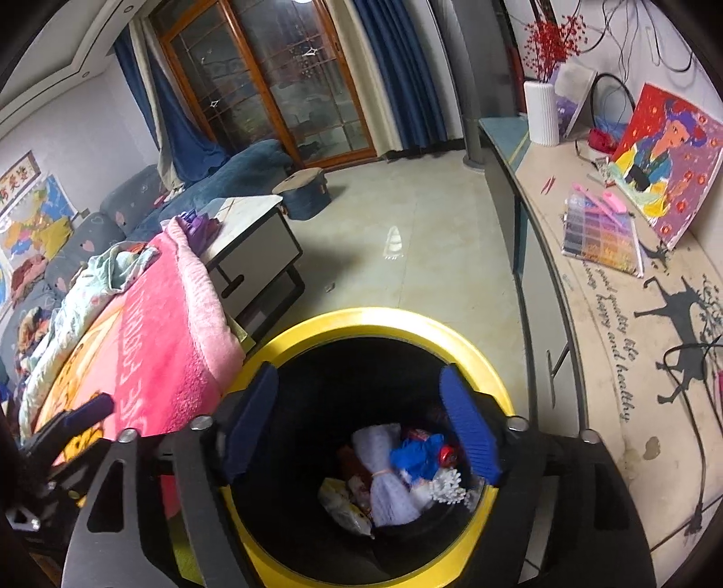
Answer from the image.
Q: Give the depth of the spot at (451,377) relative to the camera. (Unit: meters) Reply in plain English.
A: The spot at (451,377) appears at a camera distance of 0.099 meters.
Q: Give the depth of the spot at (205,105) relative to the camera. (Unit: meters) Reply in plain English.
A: The spot at (205,105) appears at a camera distance of 1.955 meters.
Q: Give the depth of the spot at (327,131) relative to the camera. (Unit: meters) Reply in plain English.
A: The spot at (327,131) appears at a camera distance of 2.126 meters.
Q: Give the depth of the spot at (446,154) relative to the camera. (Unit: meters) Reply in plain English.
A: The spot at (446,154) appears at a camera distance of 1.737 meters.
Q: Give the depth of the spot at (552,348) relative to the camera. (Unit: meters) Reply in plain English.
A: The spot at (552,348) appears at a camera distance of 0.360 meters.
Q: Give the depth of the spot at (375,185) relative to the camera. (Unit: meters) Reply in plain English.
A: The spot at (375,185) appears at a camera distance of 1.703 meters.
